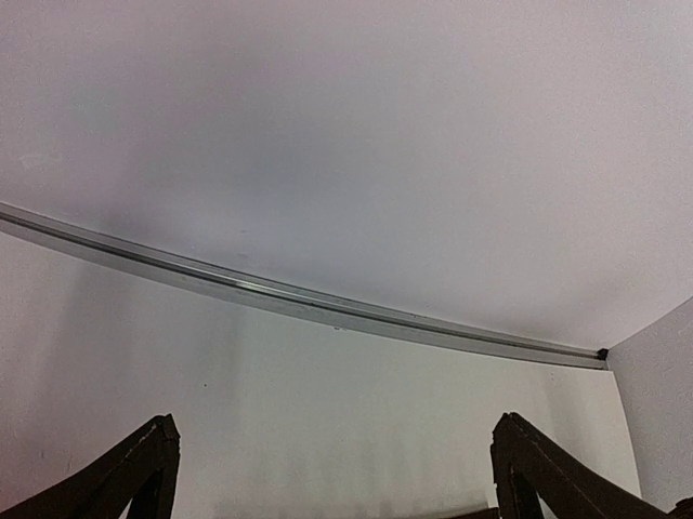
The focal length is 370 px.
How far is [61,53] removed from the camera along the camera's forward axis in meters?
0.181

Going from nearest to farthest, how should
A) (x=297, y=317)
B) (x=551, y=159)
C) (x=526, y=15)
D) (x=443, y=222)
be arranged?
(x=526, y=15), (x=551, y=159), (x=443, y=222), (x=297, y=317)

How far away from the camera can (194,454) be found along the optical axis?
23.8cm

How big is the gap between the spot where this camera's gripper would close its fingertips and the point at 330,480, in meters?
0.226

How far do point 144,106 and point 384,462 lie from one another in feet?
1.172

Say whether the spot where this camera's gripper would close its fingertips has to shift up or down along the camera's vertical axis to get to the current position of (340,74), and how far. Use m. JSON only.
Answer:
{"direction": "up", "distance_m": 0.168}

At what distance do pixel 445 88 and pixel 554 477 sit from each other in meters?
0.231

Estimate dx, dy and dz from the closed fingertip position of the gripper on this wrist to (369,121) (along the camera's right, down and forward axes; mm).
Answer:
(23, -145, 153)

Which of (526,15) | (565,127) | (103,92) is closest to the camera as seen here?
(526,15)

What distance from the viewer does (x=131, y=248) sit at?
1.077 ft

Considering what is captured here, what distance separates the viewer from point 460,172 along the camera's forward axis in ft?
0.923

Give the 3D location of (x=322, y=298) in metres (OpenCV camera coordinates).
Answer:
(-0.016, 0.050, 0.399)

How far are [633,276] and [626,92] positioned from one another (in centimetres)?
32.6

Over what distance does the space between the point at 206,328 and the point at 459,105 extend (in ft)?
0.894

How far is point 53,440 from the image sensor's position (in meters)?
0.190

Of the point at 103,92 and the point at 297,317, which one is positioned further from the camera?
the point at 297,317

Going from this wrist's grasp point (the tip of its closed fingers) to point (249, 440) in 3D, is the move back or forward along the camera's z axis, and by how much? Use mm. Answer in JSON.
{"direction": "forward", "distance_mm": 172}

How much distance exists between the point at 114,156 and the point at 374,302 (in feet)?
1.027

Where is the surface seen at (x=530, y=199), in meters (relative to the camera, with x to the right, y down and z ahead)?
(0.176, -0.049, 0.303)

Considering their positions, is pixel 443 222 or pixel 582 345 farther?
pixel 582 345

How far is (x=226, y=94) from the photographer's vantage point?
0.738ft

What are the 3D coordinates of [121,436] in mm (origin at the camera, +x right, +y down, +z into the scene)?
(-160, 136, 219)

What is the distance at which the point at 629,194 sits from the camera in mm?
294

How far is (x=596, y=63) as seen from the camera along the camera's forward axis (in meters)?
0.196

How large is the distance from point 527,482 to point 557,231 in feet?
1.082

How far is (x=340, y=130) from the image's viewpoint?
251mm
